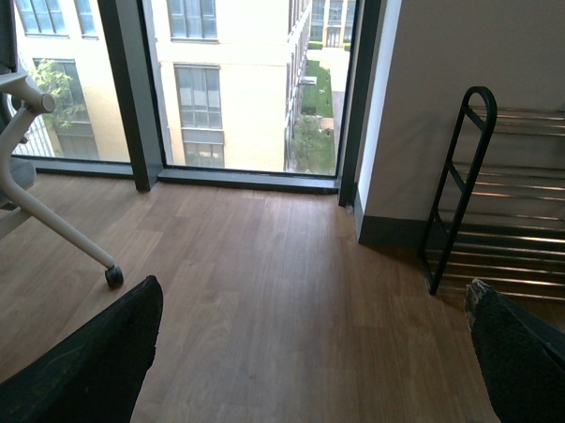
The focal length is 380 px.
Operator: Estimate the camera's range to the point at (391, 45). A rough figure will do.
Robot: 80 cm.
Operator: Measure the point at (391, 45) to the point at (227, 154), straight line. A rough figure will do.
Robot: 79 cm.
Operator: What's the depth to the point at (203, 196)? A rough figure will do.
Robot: 132 cm.
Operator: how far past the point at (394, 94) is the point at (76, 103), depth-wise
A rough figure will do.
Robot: 52 cm.
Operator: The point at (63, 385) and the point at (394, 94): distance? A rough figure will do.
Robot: 88 cm.
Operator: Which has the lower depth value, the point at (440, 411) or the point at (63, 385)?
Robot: The point at (63, 385).
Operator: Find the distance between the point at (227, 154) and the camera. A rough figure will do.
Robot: 144 cm.
